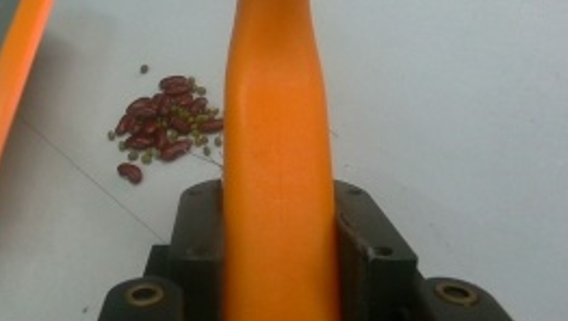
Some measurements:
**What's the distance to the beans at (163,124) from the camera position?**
About 25.8 cm.

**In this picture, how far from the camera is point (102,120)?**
About 26.6 cm.

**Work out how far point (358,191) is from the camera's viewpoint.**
About 10.6 cm.

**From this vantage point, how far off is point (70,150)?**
About 25.4 cm.

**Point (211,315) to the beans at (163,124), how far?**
About 19.6 cm.

